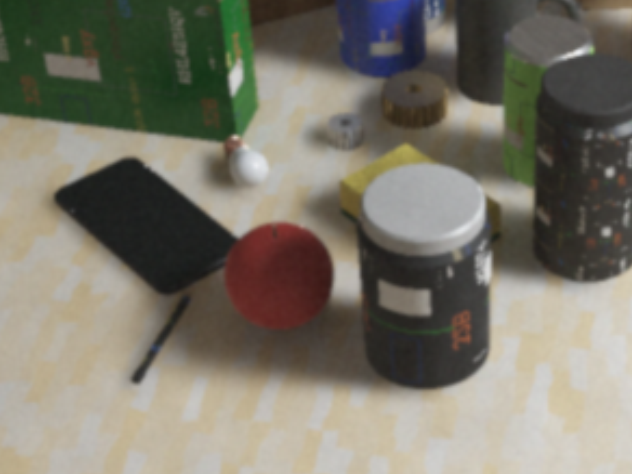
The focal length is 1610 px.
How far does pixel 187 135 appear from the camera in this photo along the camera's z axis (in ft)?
4.334

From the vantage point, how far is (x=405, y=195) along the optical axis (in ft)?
3.386

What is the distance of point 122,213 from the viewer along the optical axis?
1242 millimetres

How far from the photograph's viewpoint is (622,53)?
1382 millimetres

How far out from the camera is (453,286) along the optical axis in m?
1.022

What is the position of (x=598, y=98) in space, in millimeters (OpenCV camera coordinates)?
(188, -93, 1069)

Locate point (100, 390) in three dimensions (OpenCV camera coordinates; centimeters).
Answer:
(-14.4, 10.3, 110.8)

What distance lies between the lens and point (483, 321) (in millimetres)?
1066

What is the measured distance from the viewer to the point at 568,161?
1.085 metres

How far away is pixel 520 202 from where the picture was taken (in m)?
1.233

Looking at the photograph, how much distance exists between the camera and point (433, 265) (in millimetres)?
1008
